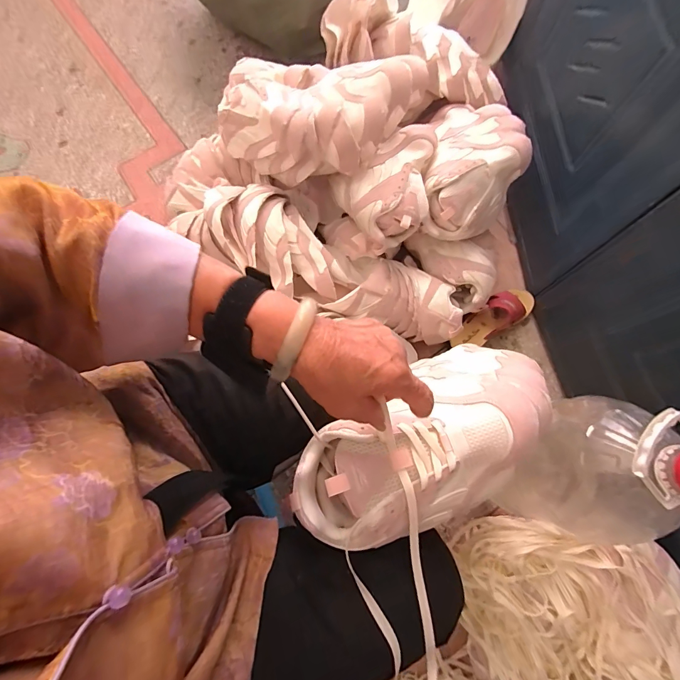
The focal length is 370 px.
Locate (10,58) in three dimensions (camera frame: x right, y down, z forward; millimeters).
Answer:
(-950, -814, 1062)

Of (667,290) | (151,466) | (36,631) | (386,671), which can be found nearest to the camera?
(36,631)

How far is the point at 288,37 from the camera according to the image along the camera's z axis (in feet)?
2.91

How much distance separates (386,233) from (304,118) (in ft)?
0.80

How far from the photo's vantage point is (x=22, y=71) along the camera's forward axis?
1.05 metres

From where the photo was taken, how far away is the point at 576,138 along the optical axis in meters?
0.67

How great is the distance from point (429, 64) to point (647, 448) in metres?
0.73

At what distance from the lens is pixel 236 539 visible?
36.4 cm

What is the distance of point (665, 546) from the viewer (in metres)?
0.57

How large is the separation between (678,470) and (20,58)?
1.76 m

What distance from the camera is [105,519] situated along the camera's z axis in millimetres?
197

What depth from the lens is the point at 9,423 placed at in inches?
7.55

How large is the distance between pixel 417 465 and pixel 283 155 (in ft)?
2.01

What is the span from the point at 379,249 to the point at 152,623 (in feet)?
2.15

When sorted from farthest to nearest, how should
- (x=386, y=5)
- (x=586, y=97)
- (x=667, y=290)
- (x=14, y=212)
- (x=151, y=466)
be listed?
(x=386, y=5) → (x=586, y=97) → (x=667, y=290) → (x=151, y=466) → (x=14, y=212)

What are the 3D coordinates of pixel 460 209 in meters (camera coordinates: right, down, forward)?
(0.223, -0.241, 0.678)

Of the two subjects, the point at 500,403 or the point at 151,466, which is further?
the point at 500,403

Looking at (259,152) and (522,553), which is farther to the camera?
(259,152)

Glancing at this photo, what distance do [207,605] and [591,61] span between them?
92.8cm

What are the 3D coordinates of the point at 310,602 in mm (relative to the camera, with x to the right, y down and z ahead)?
(-28, 243, 341)

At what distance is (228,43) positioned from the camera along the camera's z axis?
1077 mm

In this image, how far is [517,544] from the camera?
21.53 inches

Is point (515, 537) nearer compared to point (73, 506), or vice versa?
point (73, 506)
